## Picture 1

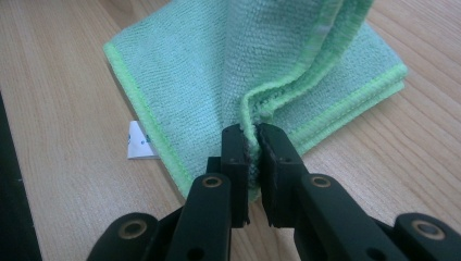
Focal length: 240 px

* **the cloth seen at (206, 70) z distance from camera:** 113 millimeters
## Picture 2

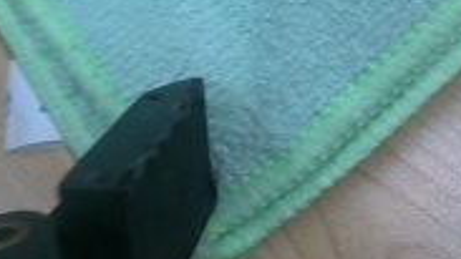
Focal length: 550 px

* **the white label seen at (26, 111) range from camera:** 127 millimeters
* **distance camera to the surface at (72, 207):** 66 millimeters
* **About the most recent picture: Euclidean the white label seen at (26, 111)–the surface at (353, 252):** 75 millimeters
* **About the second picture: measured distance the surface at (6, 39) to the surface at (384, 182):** 89 millimeters
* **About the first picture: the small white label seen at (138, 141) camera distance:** 127 millimeters
